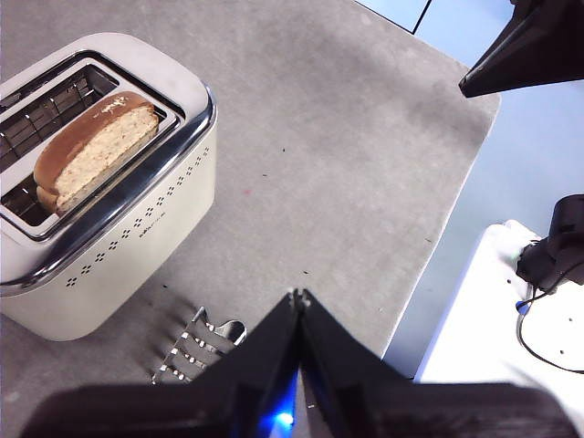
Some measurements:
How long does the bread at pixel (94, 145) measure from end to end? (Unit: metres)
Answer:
0.105
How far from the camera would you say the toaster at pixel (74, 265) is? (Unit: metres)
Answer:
0.309
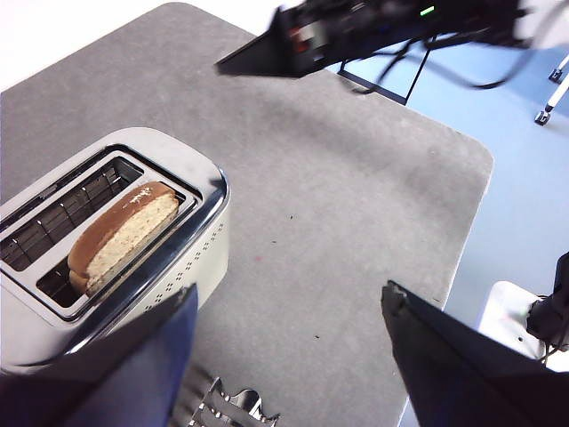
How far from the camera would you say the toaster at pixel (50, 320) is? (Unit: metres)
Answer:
0.311
